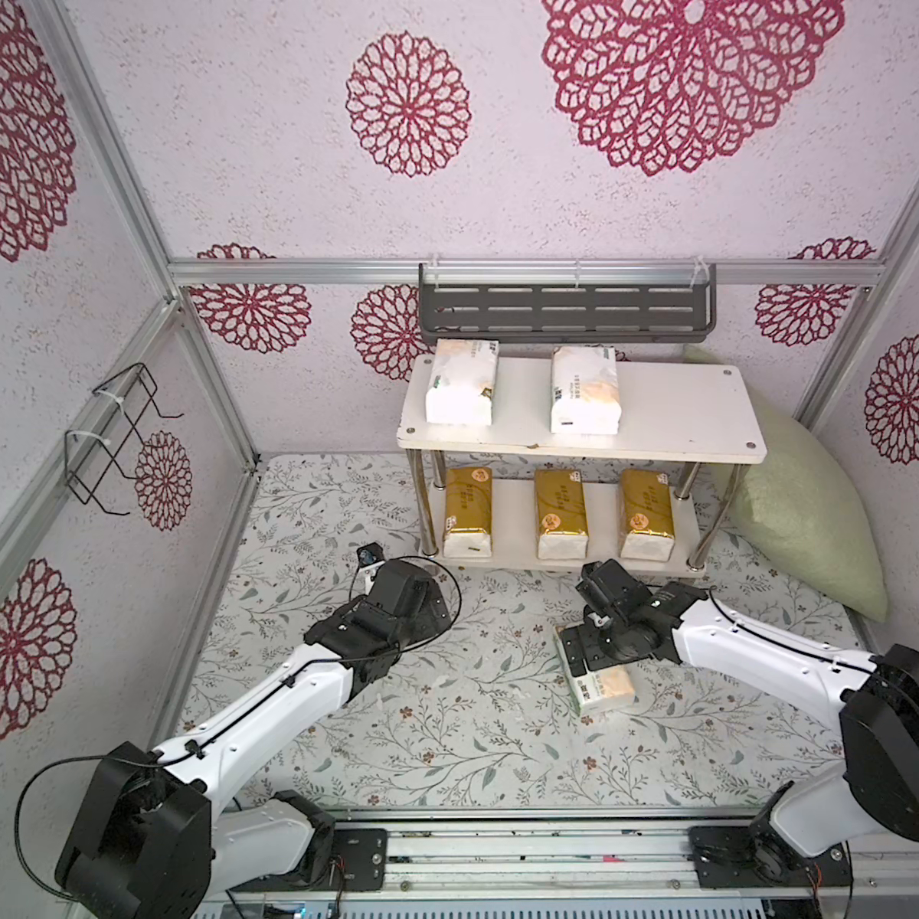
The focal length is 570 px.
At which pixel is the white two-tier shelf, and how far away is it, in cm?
(652, 495), 98.6 cm
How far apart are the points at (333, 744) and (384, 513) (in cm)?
44.7
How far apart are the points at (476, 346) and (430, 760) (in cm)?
60.9
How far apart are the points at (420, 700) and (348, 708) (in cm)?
11.2
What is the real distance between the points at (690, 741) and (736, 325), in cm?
73.8
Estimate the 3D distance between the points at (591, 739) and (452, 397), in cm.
54.5
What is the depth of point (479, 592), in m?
1.029
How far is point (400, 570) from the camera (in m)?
0.650
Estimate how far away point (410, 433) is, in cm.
78.7
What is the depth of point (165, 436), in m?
0.977
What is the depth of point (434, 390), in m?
0.756
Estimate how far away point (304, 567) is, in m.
1.059
